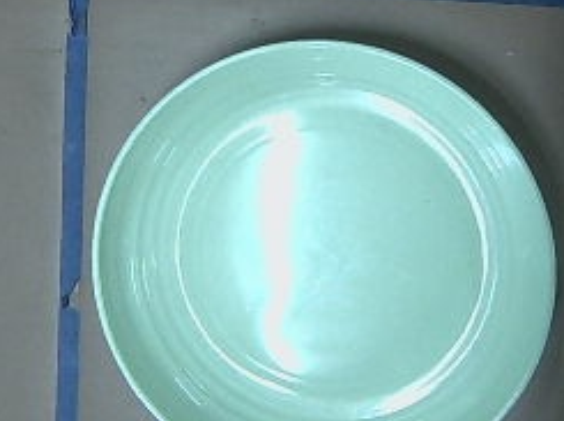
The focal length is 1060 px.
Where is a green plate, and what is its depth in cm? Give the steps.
Position in the image: (323, 265)
Endpoints: (93, 266), (555, 266)
Size in pixels = 555 − 93 = 462 px
Actual size ≈ 20.6 cm
Distance from the camera = focal length × actual size / size in pixels = 1060 × 20.6 / 462 = 47.3 cm
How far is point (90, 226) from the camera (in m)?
0.49
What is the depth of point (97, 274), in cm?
47.7
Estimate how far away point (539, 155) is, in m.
0.47
